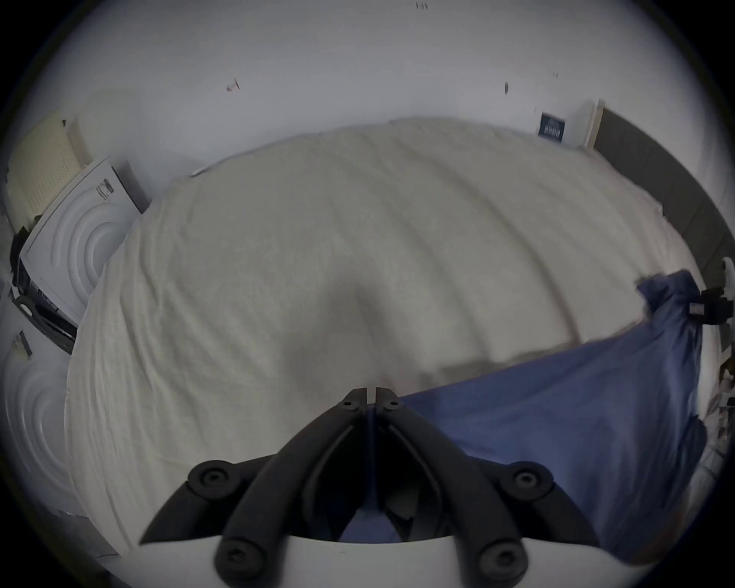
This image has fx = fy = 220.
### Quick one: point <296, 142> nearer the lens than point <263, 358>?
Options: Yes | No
No

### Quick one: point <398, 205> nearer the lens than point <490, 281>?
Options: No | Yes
No

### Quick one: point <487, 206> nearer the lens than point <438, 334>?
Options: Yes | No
No

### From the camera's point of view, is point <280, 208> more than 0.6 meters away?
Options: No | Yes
No

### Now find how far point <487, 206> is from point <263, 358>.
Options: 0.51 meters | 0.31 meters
0.31 meters

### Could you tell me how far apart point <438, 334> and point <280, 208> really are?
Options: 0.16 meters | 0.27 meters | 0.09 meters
0.27 meters

